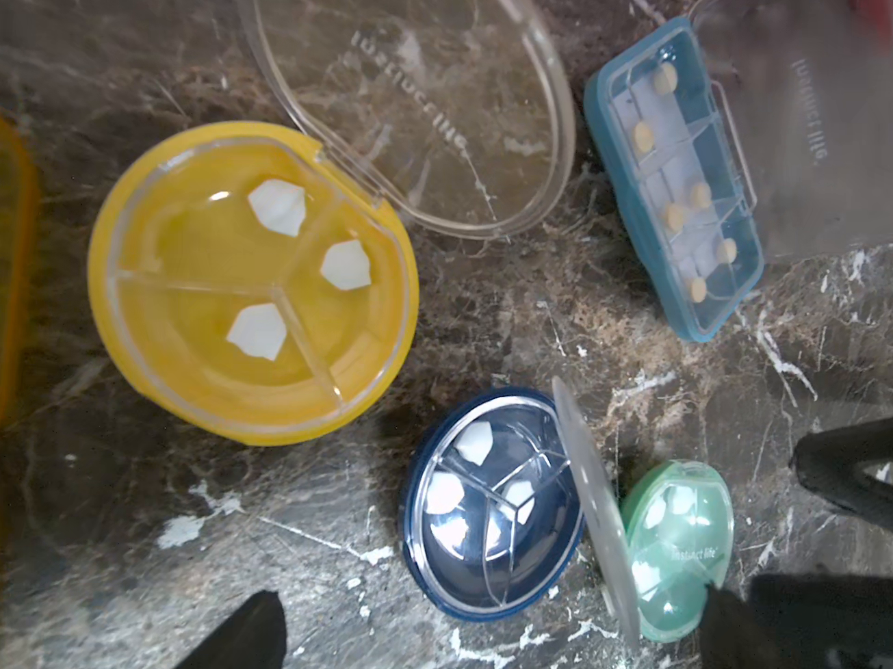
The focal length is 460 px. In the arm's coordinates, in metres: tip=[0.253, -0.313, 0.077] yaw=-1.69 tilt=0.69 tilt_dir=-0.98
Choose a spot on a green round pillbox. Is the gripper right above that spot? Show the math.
Green round pillbox: pixel (677, 544)
Going straight down, the gripper lands at: (401, 535)
Gap right in the picture ≈ 0.135 m
Gap up in the picture ≈ -0.034 m
Picture right, in the arm's axes = (cos(yaw), sin(yaw)) = (cos(-1.69), sin(-1.69)) = (-0.119, -0.993)
Picture up, in the arm's axes = (-sin(yaw), cos(yaw)) = (0.993, -0.119)
Move = gap right · picture right + gap up · picture up = 0.135 · (-0.119, -0.993) + (-0.034) · (0.993, -0.119) = (-0.050, -0.130) m
Goal = tip + move = (0.253, -0.313) + (-0.050, -0.130) = (0.203, -0.443) m
Length of the move = √((-0.050)² + (-0.130)²) = 0.139 m
Lined up (within 0.02 m)? 0.139 ≥ 0.02, so no
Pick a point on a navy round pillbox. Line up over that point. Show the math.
Navy round pillbox: pixel (487, 502)
Going straight down, the gripper lands at: (401, 535)
Gap right in the picture ≈ 0.035 m
Gap up in the picture ≈ 0.000 m
Picture right, in the arm's axes = (cos(yaw), sin(yaw)) = (cos(-1.69), sin(-1.69)) = (-0.119, -0.993)
Picture up, in the arm's axes = (-sin(yaw), cos(yaw)) = (0.993, -0.119)
Move = gap right · picture right + gap up · picture up = 0.035 · (-0.119, -0.993) + 0.000 · (0.993, -0.119) = (-0.004, -0.035) m
Goal = tip + move = (0.253, -0.313) + (-0.004, -0.035) = (0.249, -0.348) m
Length of the move = √((-0.004)² + (-0.035)²) = 0.035 m
Lined up before the move (within 0.02 m)? 0.035 ≥ 0.02, so no
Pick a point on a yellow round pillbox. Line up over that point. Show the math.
Yellow round pillbox: pixel (252, 283)
Going straight down, the gripper lands at: (401, 535)
Gap right in the picture ≈ -0.037 m
Gap up in the picture ≈ 0.069 m
Picture right, in the arm's axes = (cos(yaw), sin(yaw)) = (cos(-1.69), sin(-1.69)) = (-0.119, -0.993)
Picture up, in the arm's axes = (-sin(yaw), cos(yaw)) = (0.993, -0.119)
Move = gap right · picture right + gap up · picture up = -0.037 · (-0.119, -0.993) + 0.069 · (0.993, -0.119) = (0.073, 0.029) m
Goal = tip + move = (0.253, -0.313) + (0.073, 0.029) = (0.326, -0.284) m
Length of the move = √(0.073² + 0.029²) = 0.079 m
Lined up before the move (within 0.02 m)? 0.079 ≥ 0.02, so no
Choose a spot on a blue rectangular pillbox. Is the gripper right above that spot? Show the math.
Blue rectangular pillbox: pixel (673, 198)
Going straight down, the gripper lands at: (401, 535)
Gap right in the picture ≈ 0.128 m
Gap up in the picture ≈ 0.113 m
Picture right, in the arm's axes = (cos(yaw), sin(yaw)) = (cos(-1.69), sin(-1.69)) = (-0.119, -0.993)
Picture up, in the arm's axes = (-sin(yaw), cos(yaw)) = (0.993, -0.119)
Move = gap right · picture right + gap up · picture up = 0.128 · (-0.119, -0.993) + 0.113 · (0.993, -0.119) = (0.097, -0.141) m
Goal = tip + move = (0.253, -0.313) + (0.097, -0.141) = (0.350, -0.454) m
Length of the move = √(0.097² + (-0.141)²) = 0.171 m
Lined up (within 0.02 m)? 0.171 ≥ 0.02, so no
